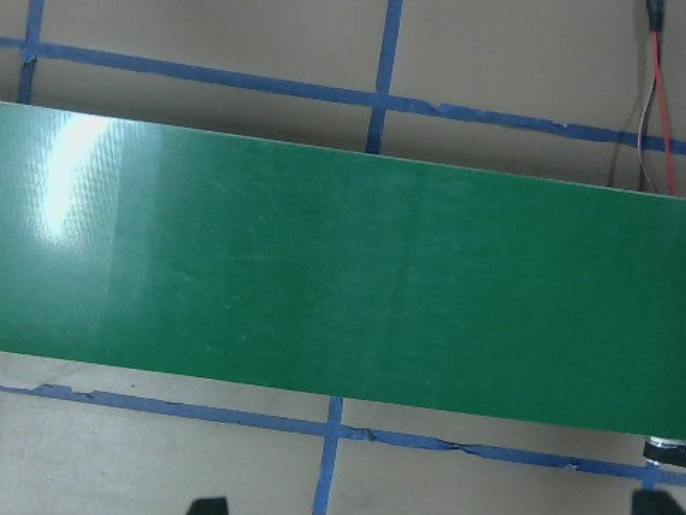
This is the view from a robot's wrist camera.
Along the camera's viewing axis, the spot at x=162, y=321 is 40.6 cm out.
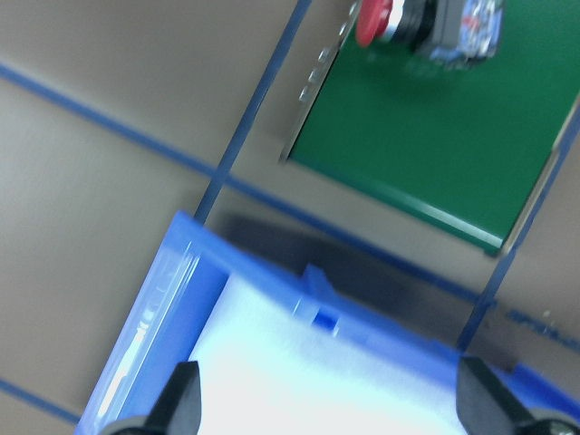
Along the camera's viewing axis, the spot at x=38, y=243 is 34.0 cm out.
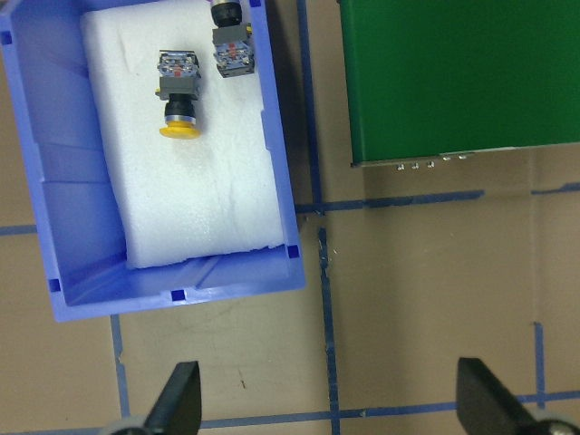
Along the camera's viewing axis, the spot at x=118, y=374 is 47.8 cm out.
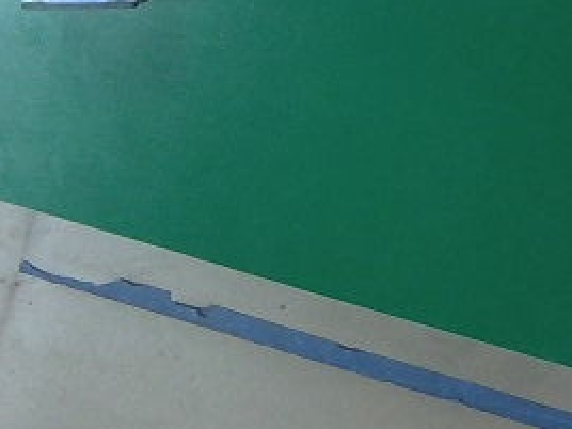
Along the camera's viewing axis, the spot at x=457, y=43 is 30.1 cm out.
